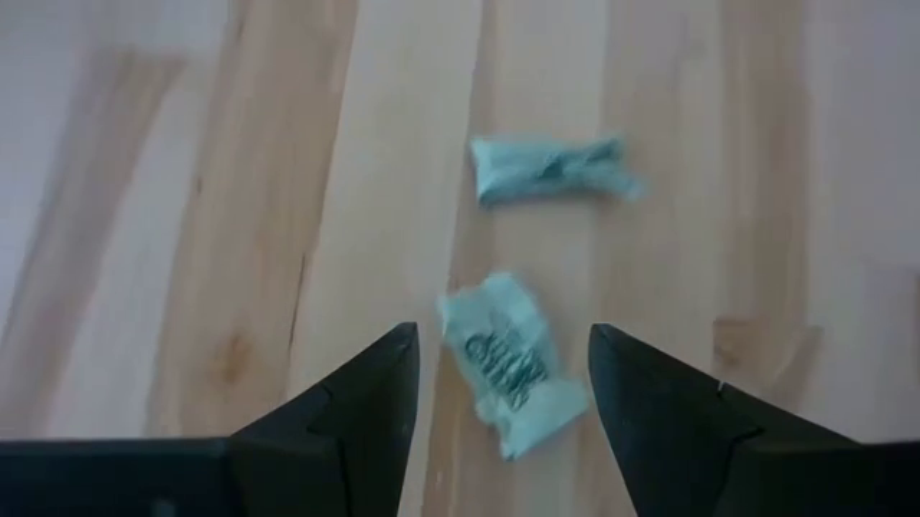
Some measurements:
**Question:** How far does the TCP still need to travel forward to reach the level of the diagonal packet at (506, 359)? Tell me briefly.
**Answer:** The approach-axis offset between the TCP and the diagonal packet at (506, 359) is 0.025m.

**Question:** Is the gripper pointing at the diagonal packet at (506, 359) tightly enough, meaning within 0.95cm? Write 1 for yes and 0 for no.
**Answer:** 0

